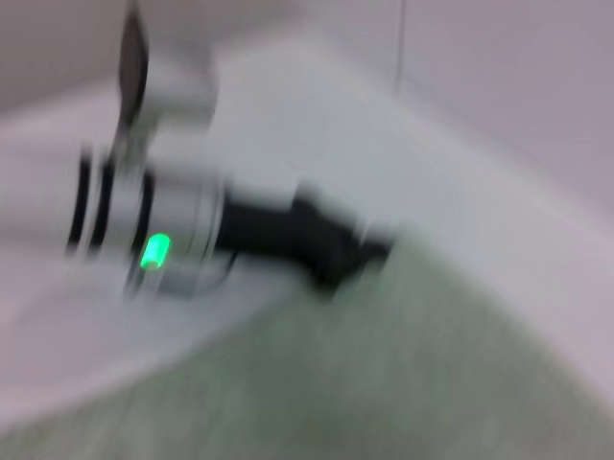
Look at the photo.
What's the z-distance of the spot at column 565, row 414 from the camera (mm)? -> 354
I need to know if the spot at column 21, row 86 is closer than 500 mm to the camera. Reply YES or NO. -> NO
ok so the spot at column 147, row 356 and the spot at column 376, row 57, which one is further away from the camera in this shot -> spot at column 376, row 57
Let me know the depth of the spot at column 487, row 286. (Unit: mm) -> 435
